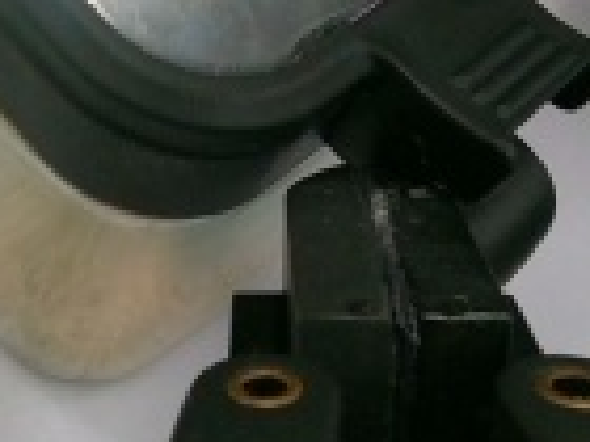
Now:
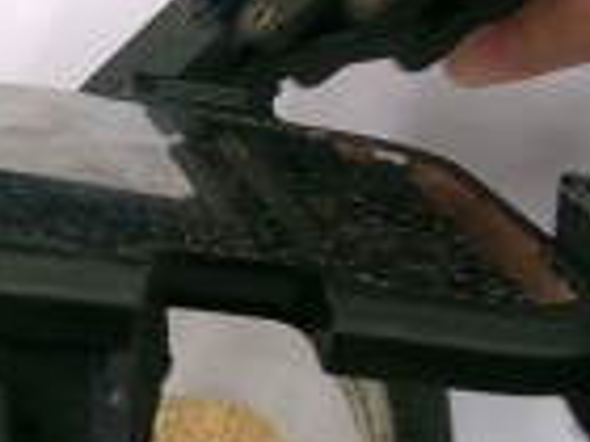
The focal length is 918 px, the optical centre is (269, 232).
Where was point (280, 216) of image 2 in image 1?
moved
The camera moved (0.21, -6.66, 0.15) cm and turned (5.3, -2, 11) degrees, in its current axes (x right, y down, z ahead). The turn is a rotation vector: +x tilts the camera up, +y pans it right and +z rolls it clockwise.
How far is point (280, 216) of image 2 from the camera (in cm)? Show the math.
In image 1: it moved, so can't triangulate
Depth by eye ~ 9.1 cm
